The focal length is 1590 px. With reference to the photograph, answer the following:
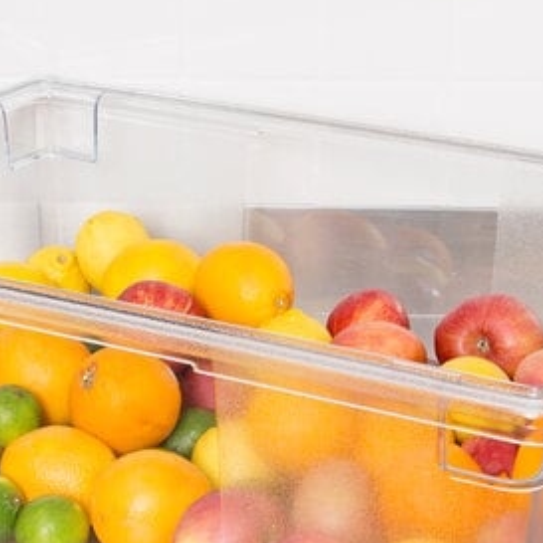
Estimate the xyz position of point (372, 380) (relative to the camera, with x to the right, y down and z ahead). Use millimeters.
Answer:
(48, 52, 762)

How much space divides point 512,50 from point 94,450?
532 millimetres

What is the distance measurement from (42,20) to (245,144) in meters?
0.20

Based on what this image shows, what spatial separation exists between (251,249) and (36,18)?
32cm

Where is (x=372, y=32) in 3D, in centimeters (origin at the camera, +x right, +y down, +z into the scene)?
(8, -19, 125)

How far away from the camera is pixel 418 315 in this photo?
1188mm

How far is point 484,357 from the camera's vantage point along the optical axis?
1.00 meters

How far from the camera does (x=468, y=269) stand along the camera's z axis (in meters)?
1.17

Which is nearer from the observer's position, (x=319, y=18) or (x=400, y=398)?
(x=400, y=398)

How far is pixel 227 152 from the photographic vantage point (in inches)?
47.6

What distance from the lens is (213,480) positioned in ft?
2.88

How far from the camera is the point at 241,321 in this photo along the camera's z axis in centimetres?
106

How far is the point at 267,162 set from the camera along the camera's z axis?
1196 millimetres

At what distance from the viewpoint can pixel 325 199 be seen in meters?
1.19

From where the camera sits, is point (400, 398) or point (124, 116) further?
point (124, 116)

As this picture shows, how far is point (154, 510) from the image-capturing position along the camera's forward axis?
2.85 feet

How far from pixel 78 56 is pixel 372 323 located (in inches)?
16.8

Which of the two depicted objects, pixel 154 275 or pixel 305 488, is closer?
pixel 305 488

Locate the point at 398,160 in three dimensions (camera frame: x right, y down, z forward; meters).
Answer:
(0.09, -0.08, 1.15)

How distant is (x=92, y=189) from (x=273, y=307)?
0.25 metres

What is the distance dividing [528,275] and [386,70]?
228mm
